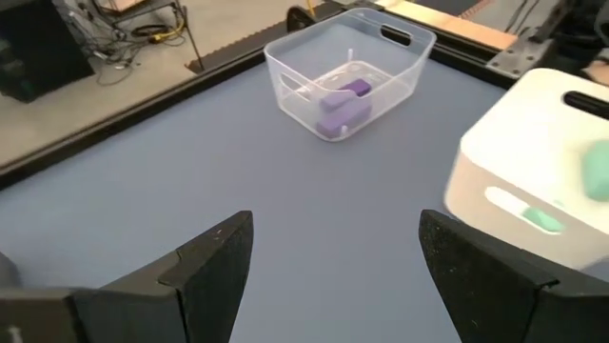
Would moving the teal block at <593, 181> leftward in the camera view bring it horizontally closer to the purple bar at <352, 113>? Yes.
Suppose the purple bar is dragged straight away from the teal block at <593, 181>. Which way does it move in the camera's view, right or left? Left.
